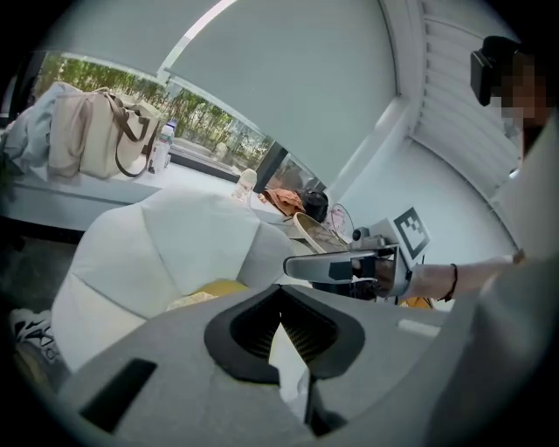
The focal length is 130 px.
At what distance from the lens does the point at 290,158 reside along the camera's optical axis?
1.384 meters

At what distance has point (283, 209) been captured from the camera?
3.450 feet

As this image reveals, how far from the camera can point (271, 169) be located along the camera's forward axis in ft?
3.194

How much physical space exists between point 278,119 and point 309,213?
3.139 ft

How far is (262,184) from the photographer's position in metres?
1.022

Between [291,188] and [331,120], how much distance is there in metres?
0.890

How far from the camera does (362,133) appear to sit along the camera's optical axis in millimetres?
1224

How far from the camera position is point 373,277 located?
0.449 ft

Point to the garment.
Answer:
(189, 302)

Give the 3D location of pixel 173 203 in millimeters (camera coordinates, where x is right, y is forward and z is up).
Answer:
(-348, 363, 52)

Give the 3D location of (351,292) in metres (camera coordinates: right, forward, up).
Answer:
(0.097, 0.153, -0.099)

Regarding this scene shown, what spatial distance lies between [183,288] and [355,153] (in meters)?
1.997

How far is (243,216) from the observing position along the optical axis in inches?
22.54

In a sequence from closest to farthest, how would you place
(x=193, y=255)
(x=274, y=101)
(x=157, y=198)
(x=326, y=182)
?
(x=157, y=198), (x=193, y=255), (x=274, y=101), (x=326, y=182)

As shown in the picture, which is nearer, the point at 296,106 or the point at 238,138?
the point at 296,106

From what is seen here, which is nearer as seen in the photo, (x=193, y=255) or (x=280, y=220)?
(x=193, y=255)

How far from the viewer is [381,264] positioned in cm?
13.3

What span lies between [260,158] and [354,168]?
3.859 feet
